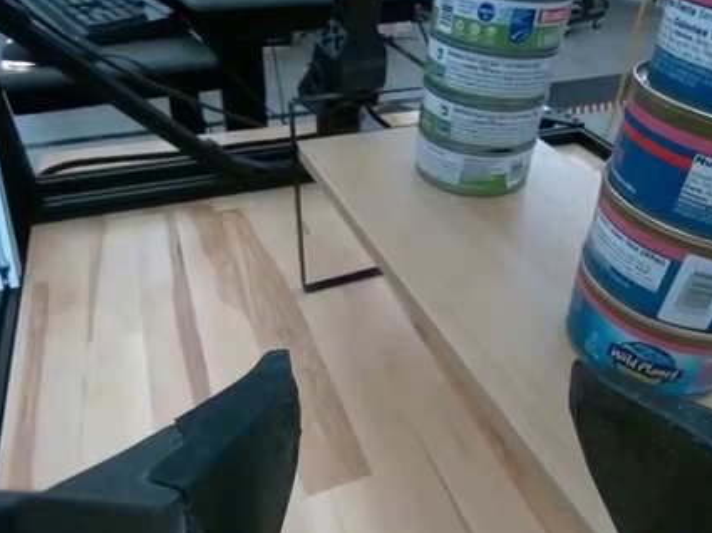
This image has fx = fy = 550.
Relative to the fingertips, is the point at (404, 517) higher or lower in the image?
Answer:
The point at (404, 517) is lower in the image.
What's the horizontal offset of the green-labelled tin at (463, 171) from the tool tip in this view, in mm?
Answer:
It's 37 mm right.
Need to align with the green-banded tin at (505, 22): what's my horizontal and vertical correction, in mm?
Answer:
53 mm right and 87 mm up, then it's aligned.
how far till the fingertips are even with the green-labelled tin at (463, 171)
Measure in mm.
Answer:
Approximately 273 mm.
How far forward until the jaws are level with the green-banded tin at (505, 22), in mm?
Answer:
Roughly 241 mm.
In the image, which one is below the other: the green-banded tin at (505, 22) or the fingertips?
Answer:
The fingertips appear below the green-banded tin at (505, 22) in the image.
